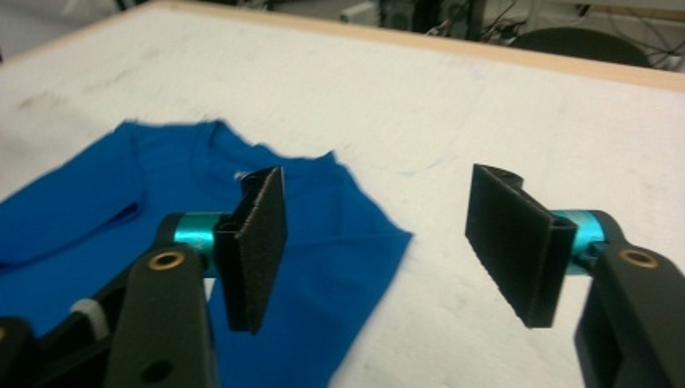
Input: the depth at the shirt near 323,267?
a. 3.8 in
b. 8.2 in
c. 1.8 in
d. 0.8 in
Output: b
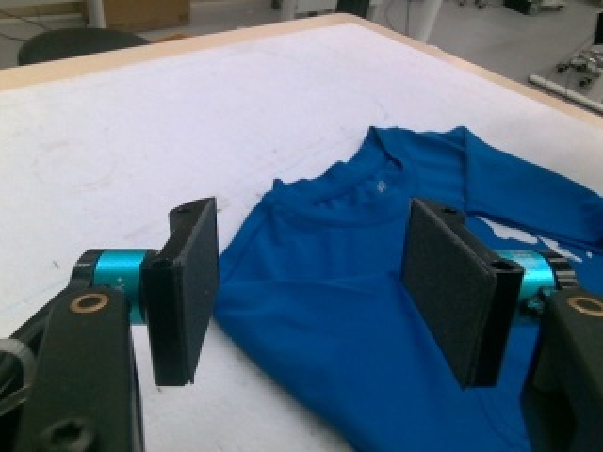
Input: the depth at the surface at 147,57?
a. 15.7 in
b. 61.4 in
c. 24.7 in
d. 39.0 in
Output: a
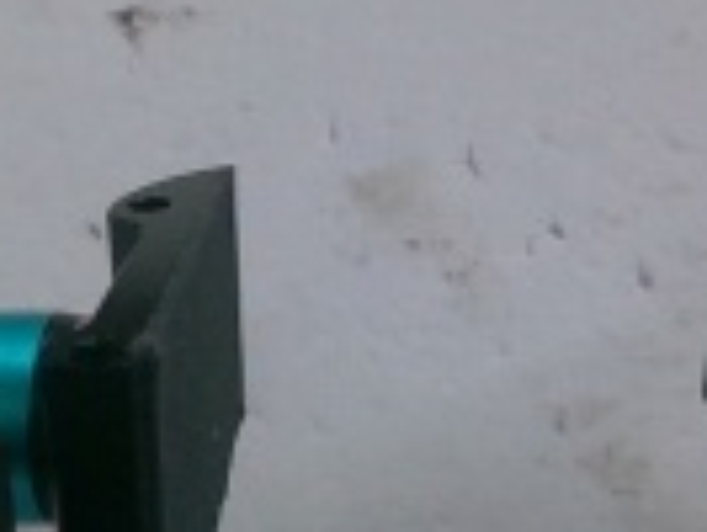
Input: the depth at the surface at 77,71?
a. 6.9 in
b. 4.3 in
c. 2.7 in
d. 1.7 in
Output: a
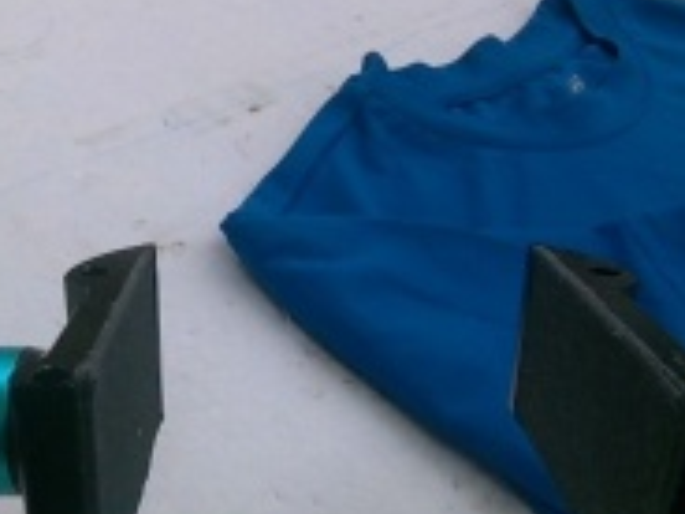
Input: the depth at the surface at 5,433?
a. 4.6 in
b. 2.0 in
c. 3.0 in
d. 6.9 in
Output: c
